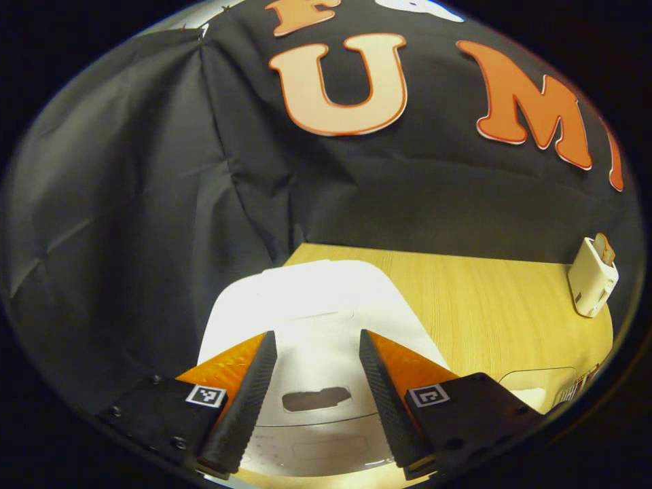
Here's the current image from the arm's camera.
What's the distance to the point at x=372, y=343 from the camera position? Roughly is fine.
approx. 13 centimetres
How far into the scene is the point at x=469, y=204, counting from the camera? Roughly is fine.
approx. 31 centimetres
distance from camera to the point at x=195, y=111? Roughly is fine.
approx. 40 centimetres
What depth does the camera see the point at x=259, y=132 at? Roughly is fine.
approx. 42 centimetres
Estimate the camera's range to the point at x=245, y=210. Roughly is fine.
approx. 54 centimetres
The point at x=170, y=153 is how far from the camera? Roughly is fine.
approx. 38 centimetres
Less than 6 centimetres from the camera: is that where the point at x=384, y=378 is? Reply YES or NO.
NO
